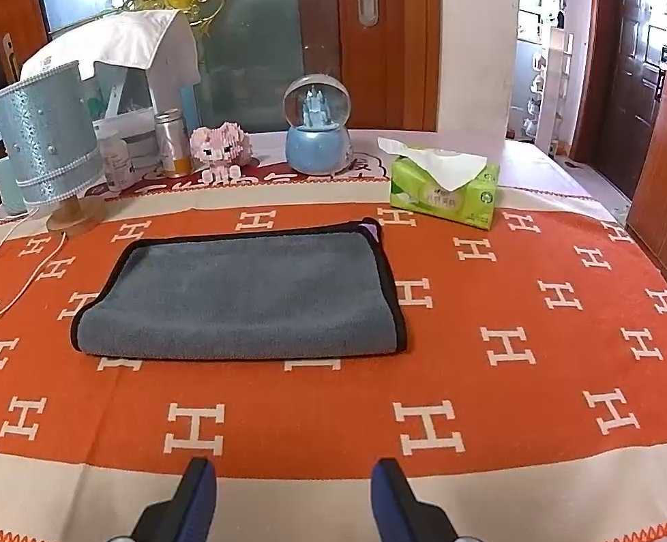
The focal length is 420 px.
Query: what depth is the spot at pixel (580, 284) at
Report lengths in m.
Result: 0.424 meters.
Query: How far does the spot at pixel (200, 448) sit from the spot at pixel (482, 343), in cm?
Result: 25.2 centimeters.
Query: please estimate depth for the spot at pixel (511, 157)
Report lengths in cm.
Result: 73.6 centimeters.
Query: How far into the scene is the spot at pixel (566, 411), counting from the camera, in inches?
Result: 11.5 inches.
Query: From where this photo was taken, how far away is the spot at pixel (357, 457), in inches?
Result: 10.4 inches.
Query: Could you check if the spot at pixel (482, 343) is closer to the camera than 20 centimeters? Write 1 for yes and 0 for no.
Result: 0
